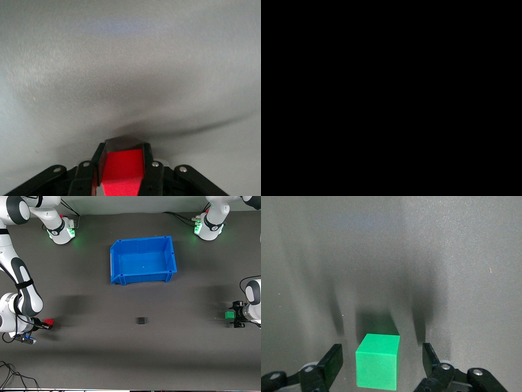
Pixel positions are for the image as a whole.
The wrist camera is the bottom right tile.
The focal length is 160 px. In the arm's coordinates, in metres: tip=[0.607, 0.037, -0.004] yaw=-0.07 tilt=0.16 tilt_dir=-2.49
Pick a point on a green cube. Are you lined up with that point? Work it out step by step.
Green cube: pixel (377, 359)
Spot straight below the gripper: (382, 355)
Error right in the picture ≈ 0.002 m
Error up in the picture ≈ 0.014 m, after correcting for the viewing angle (in raw pixels, the point is below the landing spot)
Picture right, in the arm's axes = (cos(yaw), sin(yaw)) = (cos(-0.07), sin(-0.07)) = (0.998, -0.070)
Picture up, in the arm's axes = (-sin(yaw), cos(yaw)) = (0.070, 0.998)
Move = error right × picture right + error up × picture up = 0.002 × (0.998, -0.070) + 0.014 × (0.070, 0.998) = (0.003, 0.014) m
Target = tip + move = (0.607, 0.037) + (0.003, 0.014) = (0.610, 0.051) m
Length of the move = √(0.003² + 0.014²) = 0.014 m
Lined up (within 0.02 m)? 0.014 < 0.02, so yes
